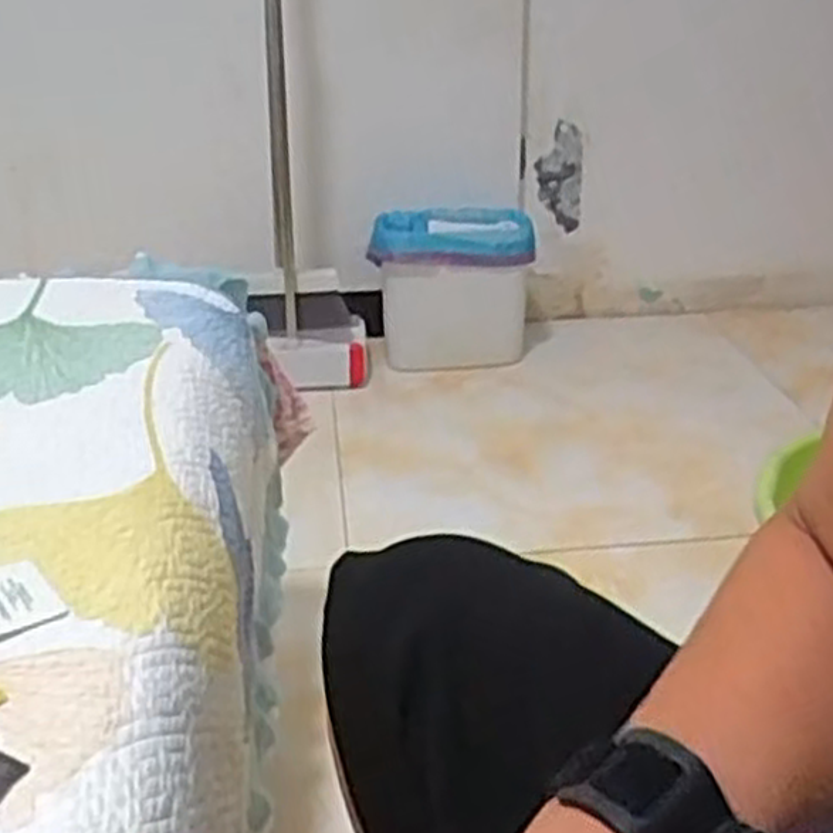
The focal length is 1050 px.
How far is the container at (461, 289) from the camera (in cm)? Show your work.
Endpoints: (366, 257), (535, 257)
True span ≈ 30.5 cm
Apparent span = 535 − 366 = 169 px
Depth = focal length × true span / apparent span = 1050 × 30.5 / 169 = 189.5 cm
